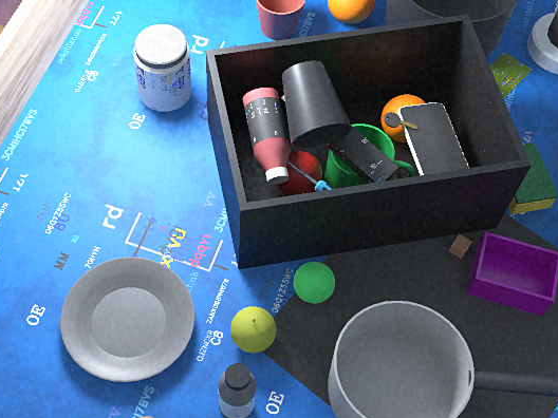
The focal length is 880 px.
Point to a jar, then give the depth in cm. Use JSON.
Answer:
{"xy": [163, 68], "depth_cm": 127.1}

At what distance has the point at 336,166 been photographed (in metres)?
1.238

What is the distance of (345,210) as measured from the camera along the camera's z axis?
1.149 meters

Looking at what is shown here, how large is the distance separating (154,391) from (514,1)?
2.598 feet

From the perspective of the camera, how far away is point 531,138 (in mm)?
1378

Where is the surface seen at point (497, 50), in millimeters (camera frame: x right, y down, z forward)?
(357, -261, 1462)

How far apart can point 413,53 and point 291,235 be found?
346 mm

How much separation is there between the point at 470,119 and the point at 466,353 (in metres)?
0.367

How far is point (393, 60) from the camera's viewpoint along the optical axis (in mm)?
1312

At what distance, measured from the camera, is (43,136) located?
1.332m

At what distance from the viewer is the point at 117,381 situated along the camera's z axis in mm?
1129

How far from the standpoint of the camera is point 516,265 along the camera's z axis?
49.76 inches

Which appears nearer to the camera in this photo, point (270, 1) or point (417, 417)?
point (417, 417)

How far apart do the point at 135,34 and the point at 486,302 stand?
27.60 inches

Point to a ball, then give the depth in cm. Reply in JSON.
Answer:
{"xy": [314, 282], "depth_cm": 117.7}

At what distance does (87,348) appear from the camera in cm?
115.8

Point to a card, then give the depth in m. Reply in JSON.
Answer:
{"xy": [508, 73], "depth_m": 1.438}

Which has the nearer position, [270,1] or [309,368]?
[309,368]

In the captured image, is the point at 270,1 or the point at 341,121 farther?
the point at 270,1

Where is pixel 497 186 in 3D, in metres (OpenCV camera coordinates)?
(0.287, -0.030, 1.179)
